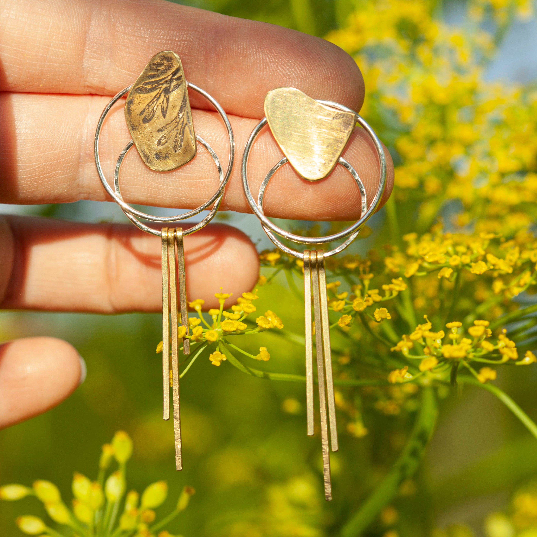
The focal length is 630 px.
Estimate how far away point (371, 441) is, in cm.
12.5
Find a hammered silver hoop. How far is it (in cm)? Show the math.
Location: (329, 238)
Endpoints: (259, 219), (385, 159)
Size in pixels = sqrt((385 - 259)**2 + (219 - 159)**2) = 140 px
Real size ~ 2.2 cm
Distance from the camera = focal length * real size / size in pixels = 630 * 2.2 / 140 = 9.9 cm
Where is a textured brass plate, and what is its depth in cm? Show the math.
Location: (161, 114)
Endpoints: (158, 52), (165, 170)
Size in pixels = sqrt((165 - 158)**2 + (170 - 52)**2) = 118 px
Real size ~ 1.9 cm
Distance from the camera = focal length * real size / size in pixels = 630 * 1.9 / 118 = 10.1 cm
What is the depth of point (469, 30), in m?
0.129
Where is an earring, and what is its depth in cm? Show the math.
Location: (168, 153)
Endpoints: (161, 53), (178, 469)
Size in pixels = sqrt((178 - 161)**2 + (469 - 53)**2) = 416 px
Real size ~ 6.8 cm
Distance from the camera = focal length * real size / size in pixels = 630 * 6.8 / 416 = 10.3 cm
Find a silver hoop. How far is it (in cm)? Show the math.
Location: (174, 218)
Endpoints: (99, 174), (232, 168)
Size in pixels = sqrt((232 - 99)**2 + (174 - 168)**2) = 133 px
Real size ~ 2.2 cm
Distance from the camera = focal length * real size / size in pixels = 630 * 2.2 / 133 = 10.4 cm
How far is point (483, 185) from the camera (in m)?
0.111
